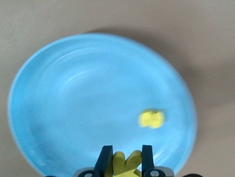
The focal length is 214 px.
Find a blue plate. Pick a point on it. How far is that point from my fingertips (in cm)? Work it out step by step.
Where the fingertips would meet: at (127, 157), depth ~ 16.4 cm
Blue plate: at (73, 102), depth ~ 23.7 cm
Forward = object depth - fingertip depth = 23.7 - 16.4 = 7.3 cm
Right of the fingertips ~ -6.5 cm
Down from the fingertips ~ -3.4 cm
Total distance = sqrt(forward**2 + right**2 + down**2) = sqrt(7.3**2 + (-6.5)**2 + (-3.4)**2) = 10.3 cm
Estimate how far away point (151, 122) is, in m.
0.234
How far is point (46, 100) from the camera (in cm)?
23.3
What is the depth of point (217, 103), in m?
0.232
